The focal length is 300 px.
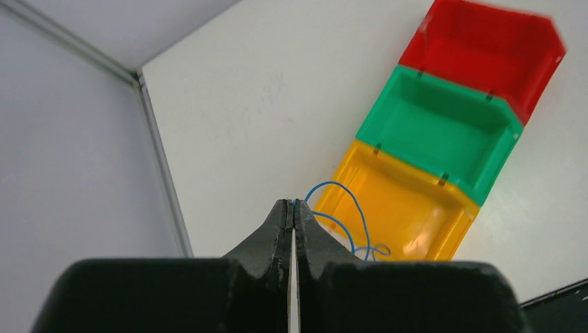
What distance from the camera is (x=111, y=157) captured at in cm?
55.7

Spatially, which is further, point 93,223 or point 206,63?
point 206,63

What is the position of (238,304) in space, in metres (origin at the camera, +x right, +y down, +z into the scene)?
(-0.007, 0.017, 0.037)

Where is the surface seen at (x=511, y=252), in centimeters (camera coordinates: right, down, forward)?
(27.5, 10.8, 38.4)

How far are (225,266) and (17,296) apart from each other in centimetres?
44.2

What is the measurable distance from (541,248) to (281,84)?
463mm

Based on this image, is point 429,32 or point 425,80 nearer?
point 425,80

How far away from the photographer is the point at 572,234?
0.368 metres

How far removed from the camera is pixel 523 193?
1.295ft

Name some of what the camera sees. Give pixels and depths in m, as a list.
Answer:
- orange bin [409,209]: 0.436 m

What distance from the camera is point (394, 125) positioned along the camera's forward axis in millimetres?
471

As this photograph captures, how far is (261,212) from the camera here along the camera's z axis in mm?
516

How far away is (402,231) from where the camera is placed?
1.416ft

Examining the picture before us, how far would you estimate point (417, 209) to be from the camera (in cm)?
43.2

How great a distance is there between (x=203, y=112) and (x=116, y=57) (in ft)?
0.855

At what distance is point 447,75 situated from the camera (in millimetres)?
389

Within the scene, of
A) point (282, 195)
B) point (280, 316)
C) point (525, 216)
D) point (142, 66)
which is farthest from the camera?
point (142, 66)

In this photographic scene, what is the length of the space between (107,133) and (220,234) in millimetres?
301
